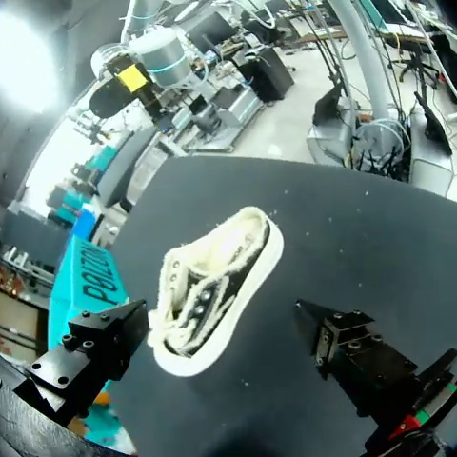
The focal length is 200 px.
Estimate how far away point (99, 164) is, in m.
2.302
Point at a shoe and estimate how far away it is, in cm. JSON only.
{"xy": [210, 276], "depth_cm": 19.8}
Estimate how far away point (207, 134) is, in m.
2.145
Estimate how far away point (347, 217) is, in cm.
21.6
